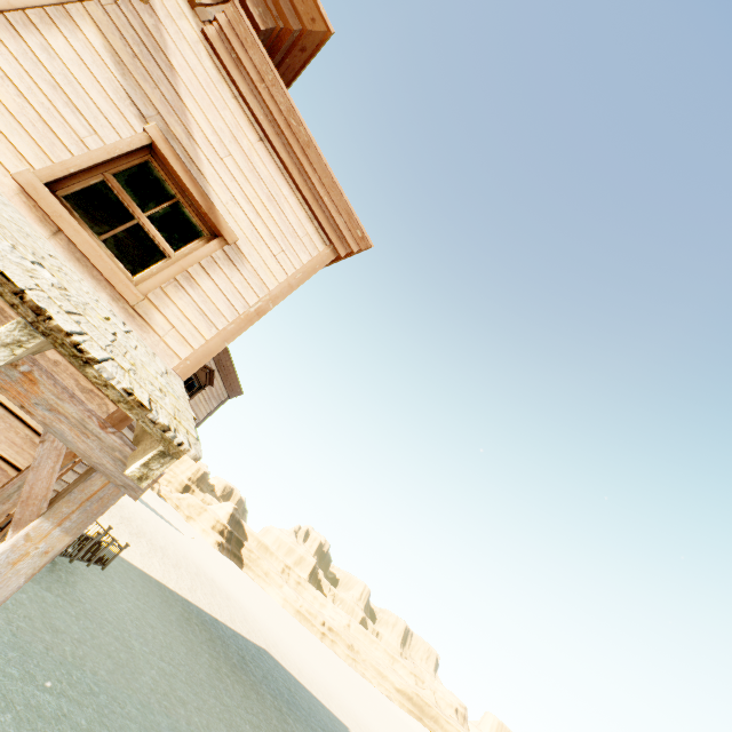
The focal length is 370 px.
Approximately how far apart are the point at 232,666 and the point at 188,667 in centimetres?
467

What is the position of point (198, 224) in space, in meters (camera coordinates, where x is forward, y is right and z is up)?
(4.00, -1.83, 1.54)

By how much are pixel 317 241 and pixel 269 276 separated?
0.91 meters

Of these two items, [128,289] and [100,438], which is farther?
[128,289]

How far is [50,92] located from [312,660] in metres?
48.4

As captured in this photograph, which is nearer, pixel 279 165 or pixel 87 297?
pixel 87 297

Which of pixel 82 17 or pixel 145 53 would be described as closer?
pixel 82 17

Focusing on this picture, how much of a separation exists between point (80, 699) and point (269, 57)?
34.4ft

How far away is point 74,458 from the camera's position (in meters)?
2.89

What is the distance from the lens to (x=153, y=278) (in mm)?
3594

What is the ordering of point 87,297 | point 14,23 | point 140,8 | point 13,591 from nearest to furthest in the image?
point 13,591 → point 87,297 → point 14,23 → point 140,8

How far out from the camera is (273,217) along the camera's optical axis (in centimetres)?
449

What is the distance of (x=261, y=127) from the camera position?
439 centimetres

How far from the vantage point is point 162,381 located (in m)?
2.54

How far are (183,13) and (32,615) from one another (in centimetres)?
1052

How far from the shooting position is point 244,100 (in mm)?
4270

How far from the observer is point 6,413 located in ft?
9.53

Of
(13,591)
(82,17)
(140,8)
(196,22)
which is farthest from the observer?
(196,22)

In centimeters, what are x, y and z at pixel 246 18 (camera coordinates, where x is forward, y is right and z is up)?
(413, -135, 392)

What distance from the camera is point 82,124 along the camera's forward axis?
3.29 meters

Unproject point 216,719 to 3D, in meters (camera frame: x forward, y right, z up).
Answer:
(9.51, -3.88, -9.20)

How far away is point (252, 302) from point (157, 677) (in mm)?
10432

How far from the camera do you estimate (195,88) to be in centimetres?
394
